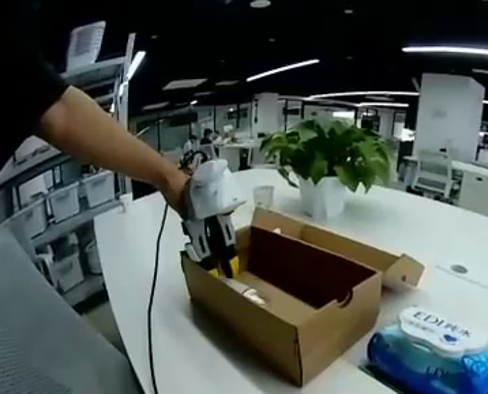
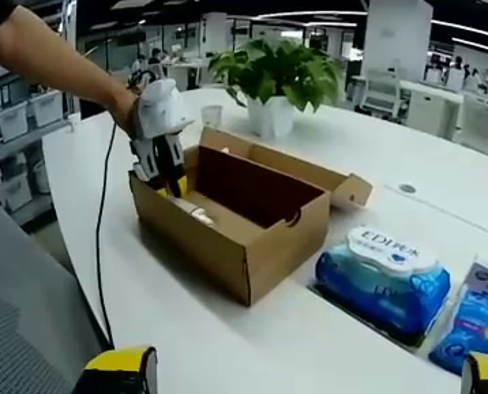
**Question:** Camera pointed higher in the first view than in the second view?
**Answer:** yes

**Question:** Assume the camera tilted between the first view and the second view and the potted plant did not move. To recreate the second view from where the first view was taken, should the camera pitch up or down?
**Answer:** down

